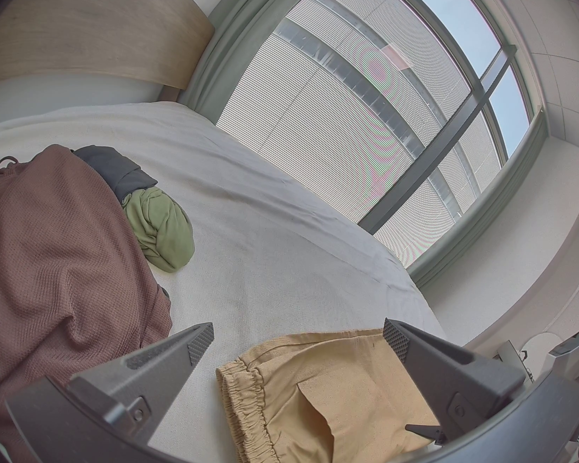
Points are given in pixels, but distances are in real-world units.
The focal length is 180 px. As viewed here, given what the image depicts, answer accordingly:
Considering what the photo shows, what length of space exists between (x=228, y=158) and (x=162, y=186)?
0.365m

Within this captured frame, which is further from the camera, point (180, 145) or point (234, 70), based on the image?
point (234, 70)

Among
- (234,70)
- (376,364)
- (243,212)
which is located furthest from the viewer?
(234,70)

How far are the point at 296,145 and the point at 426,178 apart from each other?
1.019 meters

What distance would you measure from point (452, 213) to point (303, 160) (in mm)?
1511

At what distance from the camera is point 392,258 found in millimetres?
1268

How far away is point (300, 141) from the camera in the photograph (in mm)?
1119

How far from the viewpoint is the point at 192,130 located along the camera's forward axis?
625 millimetres

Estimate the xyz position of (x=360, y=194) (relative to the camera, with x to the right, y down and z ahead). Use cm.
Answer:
(56.3, -29.7, 137.1)

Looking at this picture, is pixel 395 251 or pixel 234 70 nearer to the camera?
pixel 234 70

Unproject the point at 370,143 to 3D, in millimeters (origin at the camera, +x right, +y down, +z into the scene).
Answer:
(572, -624, 1152)

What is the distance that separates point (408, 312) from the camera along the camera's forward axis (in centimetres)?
62.8

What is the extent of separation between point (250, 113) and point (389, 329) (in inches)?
48.44

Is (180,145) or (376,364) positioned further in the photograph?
(180,145)

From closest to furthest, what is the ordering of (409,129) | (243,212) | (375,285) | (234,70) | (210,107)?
1. (243,212)
2. (375,285)
3. (234,70)
4. (210,107)
5. (409,129)

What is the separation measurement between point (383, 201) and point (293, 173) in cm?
77.1

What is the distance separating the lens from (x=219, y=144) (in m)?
0.695

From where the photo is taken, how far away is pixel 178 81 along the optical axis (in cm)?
69.0

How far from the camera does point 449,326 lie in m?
1.302

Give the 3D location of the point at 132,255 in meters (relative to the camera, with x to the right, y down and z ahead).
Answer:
(-0.180, 0.027, 0.169)

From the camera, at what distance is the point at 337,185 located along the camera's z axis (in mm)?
1315

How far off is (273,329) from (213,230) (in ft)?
0.662

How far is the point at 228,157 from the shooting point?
627 millimetres
